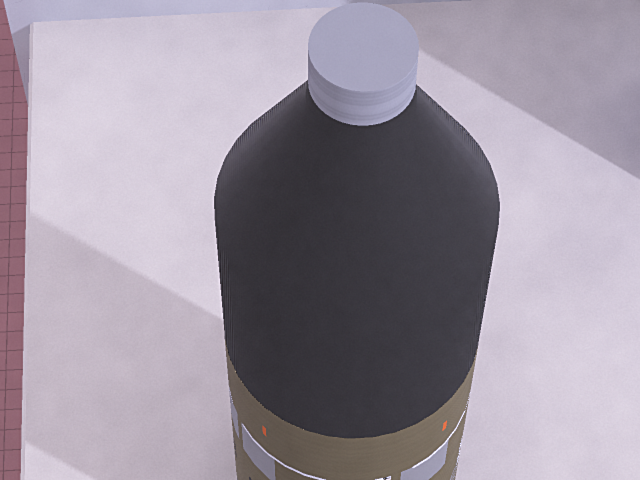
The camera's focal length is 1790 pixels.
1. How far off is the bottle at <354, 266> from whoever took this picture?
It's about 51.8 cm away.
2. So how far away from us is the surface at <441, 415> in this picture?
It's roughly 60.8 cm from the lens.
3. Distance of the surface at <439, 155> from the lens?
Roughly 51.5 cm from the viewpoint.
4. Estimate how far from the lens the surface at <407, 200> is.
It's 51.0 cm away.
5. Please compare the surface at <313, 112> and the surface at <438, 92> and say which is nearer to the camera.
The surface at <313, 112> sits closer.
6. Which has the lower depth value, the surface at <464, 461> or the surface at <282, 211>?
The surface at <282, 211> is nearer the lens.
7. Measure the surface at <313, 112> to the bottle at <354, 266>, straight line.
About 4.9 cm, straight-line.
